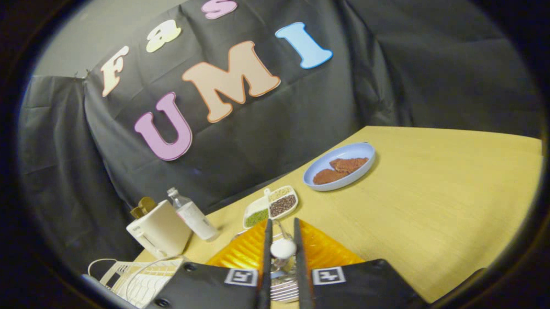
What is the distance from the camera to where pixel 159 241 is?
0.361 m

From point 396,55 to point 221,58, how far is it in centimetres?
81.8

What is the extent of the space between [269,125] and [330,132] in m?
0.268

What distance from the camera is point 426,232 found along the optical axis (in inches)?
5.88

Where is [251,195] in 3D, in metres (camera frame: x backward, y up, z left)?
(-0.623, -0.167, 0.085)

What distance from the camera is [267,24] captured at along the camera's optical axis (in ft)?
2.179

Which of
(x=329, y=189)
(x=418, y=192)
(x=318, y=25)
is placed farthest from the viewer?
(x=318, y=25)

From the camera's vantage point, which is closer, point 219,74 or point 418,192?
point 418,192

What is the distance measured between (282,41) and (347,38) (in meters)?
0.305

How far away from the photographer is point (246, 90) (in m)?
0.734

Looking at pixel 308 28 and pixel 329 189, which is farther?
pixel 308 28

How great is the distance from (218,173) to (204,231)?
16.83 inches

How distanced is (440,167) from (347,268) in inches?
13.26

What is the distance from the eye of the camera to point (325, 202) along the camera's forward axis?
0.355 m

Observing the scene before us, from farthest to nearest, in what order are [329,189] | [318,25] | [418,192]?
[318,25]
[329,189]
[418,192]

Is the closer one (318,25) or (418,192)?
(418,192)

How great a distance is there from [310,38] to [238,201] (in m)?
0.863

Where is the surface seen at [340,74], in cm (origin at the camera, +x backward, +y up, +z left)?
(-65.8, 39.3, -27.6)

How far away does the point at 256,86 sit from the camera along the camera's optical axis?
730 mm

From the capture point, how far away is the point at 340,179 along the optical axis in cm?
36.1

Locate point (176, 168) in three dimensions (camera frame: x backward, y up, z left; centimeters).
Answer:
(-79.7, -8.1, 48.8)

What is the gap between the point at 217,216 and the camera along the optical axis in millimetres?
587

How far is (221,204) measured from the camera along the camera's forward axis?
844mm
